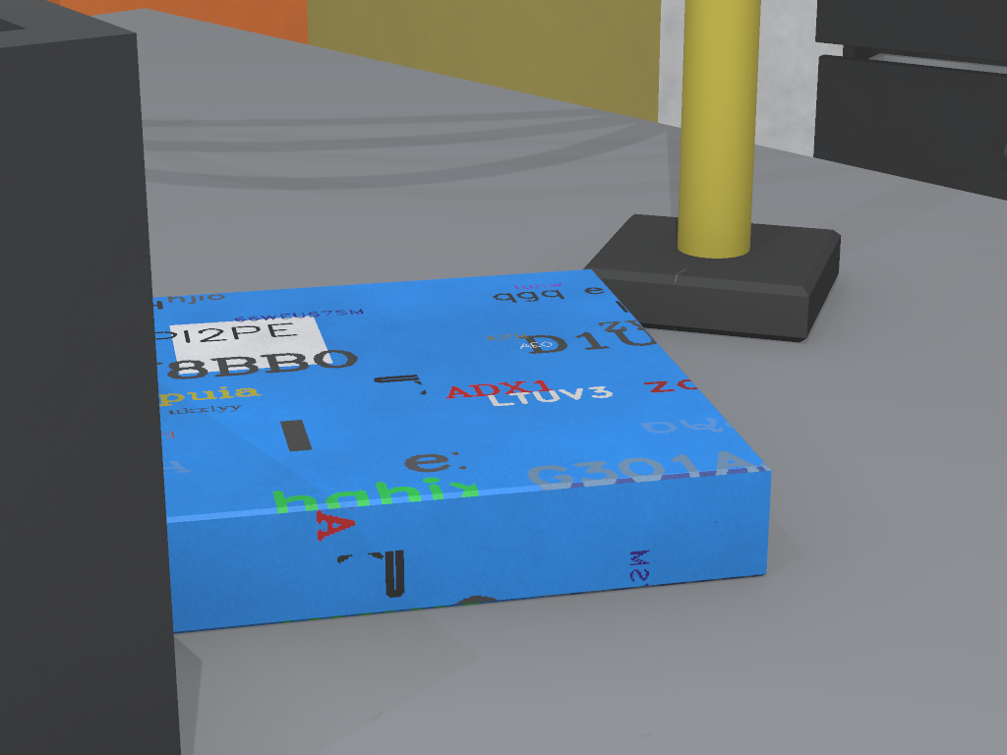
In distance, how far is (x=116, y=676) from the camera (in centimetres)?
28.7

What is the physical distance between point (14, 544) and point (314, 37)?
213.2cm

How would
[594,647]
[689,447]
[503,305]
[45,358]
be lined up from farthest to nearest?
[503,305] → [689,447] → [594,647] → [45,358]

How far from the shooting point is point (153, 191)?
65.4cm

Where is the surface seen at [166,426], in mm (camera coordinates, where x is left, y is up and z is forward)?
(66, -10, 395)

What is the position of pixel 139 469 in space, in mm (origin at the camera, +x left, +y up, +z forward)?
(51, -13, 279)

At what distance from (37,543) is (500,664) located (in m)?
0.103

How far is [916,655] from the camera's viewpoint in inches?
13.96

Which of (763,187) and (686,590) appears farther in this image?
(763,187)

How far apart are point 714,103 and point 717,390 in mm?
82

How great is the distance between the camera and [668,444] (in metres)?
0.386

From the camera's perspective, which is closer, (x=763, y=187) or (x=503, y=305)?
(x=503, y=305)

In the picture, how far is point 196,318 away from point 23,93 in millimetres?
205

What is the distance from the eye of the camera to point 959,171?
2.014 metres

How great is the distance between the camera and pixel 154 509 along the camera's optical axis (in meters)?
0.283

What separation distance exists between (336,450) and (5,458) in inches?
4.75

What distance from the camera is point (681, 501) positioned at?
0.374 metres

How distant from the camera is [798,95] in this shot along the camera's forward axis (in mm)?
3645

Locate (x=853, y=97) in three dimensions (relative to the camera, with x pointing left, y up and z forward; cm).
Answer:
(-35.6, 28.5, 205.0)

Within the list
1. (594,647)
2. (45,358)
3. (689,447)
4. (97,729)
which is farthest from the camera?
(689,447)

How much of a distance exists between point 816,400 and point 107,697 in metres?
0.231

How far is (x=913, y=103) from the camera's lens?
2.018 meters
